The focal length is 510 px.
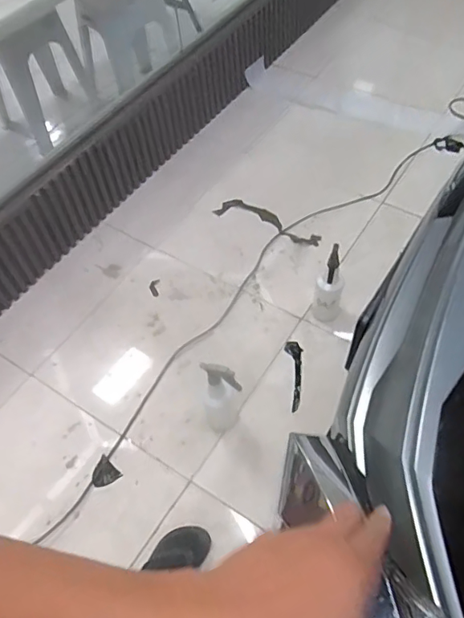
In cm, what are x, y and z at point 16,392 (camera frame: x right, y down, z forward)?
(-64.3, 25.0, 151.6)

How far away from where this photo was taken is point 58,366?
1.56 metres

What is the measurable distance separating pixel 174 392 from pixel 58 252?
686 millimetres

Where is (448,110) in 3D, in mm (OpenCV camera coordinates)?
(899, -825, 2148)

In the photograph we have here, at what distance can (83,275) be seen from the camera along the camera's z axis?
1.71 m

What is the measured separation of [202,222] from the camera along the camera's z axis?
1.85 metres

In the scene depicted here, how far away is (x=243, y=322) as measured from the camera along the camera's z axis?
1.58 metres

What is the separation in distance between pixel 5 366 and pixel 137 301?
17.74 inches

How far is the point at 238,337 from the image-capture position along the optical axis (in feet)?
5.09

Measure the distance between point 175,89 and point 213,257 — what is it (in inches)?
25.57

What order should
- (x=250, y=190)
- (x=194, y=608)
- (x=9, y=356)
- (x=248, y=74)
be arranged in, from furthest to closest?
(x=248, y=74), (x=250, y=190), (x=9, y=356), (x=194, y=608)

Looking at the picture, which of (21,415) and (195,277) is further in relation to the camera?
(195,277)

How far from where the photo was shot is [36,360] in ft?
5.17

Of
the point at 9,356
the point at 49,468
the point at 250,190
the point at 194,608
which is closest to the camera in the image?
the point at 194,608

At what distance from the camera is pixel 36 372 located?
155.2 cm

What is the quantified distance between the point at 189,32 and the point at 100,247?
111.8 cm

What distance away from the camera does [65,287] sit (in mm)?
1710

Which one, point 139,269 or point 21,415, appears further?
point 139,269

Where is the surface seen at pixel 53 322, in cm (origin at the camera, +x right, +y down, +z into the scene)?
(-57.7, 4.3, 165.0)

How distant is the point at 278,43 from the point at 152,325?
1.49 m

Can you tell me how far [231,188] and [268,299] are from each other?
1.762 feet

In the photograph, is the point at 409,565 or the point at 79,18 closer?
the point at 409,565

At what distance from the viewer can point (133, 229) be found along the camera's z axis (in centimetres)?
178.8
